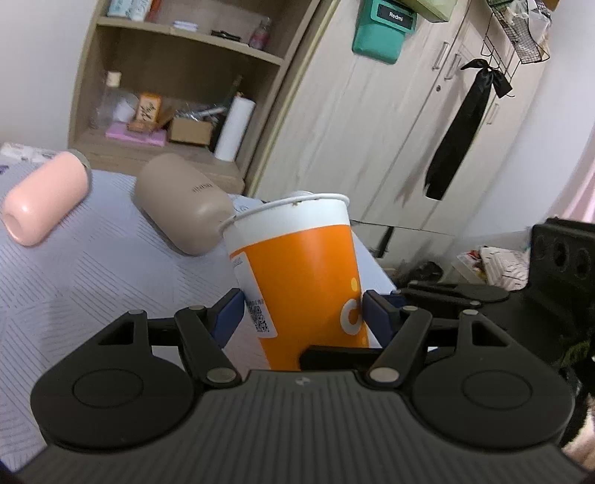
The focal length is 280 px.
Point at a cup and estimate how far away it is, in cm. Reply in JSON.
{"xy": [301, 276], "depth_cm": 12.4}
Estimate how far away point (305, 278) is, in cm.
12.5
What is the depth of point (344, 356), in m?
0.119
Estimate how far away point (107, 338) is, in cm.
6.9
